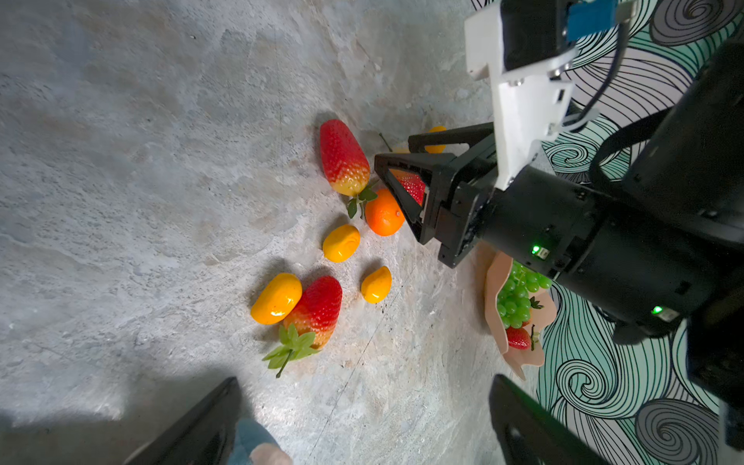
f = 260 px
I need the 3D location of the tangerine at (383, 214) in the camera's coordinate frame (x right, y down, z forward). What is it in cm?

(1.6, -2.0, 24.3)

